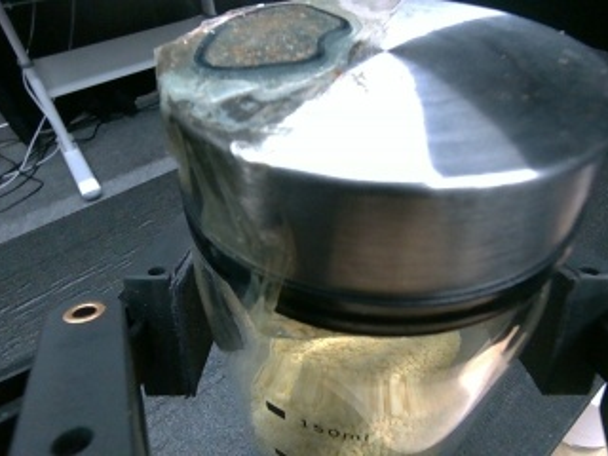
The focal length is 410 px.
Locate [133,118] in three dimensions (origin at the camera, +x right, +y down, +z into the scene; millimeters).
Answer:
(-878, -566, 2149)

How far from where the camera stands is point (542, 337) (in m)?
0.08

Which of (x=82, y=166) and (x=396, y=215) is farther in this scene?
(x=82, y=166)

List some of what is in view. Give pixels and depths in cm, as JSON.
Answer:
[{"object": "brushed metal lid", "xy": [392, 181], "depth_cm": 5.1}]

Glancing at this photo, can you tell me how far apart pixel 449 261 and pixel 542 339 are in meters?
0.04

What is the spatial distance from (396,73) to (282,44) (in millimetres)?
22

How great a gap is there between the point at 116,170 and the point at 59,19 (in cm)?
67.6

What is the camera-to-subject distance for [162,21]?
195.9 cm

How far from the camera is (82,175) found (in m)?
1.75

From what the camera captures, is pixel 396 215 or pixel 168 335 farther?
pixel 168 335

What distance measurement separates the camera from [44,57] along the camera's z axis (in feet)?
5.59

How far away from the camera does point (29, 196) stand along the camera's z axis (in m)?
1.72

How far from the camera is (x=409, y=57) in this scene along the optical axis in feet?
0.23

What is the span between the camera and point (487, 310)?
0.07 metres

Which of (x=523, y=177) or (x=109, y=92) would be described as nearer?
(x=523, y=177)

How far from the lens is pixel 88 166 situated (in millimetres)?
1812

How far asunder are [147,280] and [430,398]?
56 mm

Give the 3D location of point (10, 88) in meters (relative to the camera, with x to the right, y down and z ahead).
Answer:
(-1.262, -0.602, 1.797)
